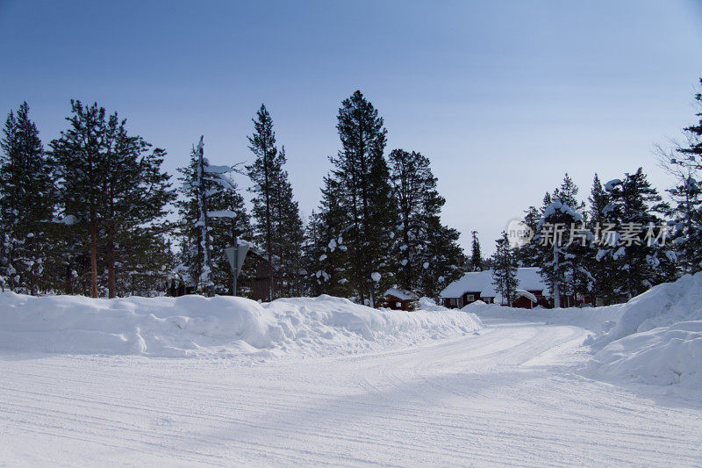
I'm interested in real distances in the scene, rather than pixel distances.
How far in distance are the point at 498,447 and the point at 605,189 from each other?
37.7 m

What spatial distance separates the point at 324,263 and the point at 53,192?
21.9 metres

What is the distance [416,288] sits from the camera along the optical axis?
124 ft

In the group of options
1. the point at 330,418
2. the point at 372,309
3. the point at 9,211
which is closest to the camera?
the point at 330,418

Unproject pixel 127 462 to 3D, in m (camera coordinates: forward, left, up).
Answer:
(3.44, 1.77, -1.81)

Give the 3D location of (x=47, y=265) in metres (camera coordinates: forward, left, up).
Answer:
(28.41, 19.84, -2.07)

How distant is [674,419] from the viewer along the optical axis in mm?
4734

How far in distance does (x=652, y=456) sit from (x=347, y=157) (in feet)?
81.8

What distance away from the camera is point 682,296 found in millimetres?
12539

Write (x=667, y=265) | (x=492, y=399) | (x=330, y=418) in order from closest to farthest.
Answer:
(x=330, y=418)
(x=492, y=399)
(x=667, y=265)

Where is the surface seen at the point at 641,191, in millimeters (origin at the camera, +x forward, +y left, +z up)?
(34281, -22900, 3326)

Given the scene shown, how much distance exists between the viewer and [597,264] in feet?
146

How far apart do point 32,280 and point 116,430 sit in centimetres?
2986

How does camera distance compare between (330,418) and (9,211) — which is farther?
(9,211)

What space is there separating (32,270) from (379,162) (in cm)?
2327

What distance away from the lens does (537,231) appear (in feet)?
151

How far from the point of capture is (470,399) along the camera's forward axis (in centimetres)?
563

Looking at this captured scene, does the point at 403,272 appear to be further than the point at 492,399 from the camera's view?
Yes

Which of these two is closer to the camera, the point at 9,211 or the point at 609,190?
the point at 9,211

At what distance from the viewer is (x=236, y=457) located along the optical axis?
3.62 m

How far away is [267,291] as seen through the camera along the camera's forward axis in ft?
132

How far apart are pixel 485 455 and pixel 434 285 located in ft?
129

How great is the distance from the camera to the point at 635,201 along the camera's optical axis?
34.2m
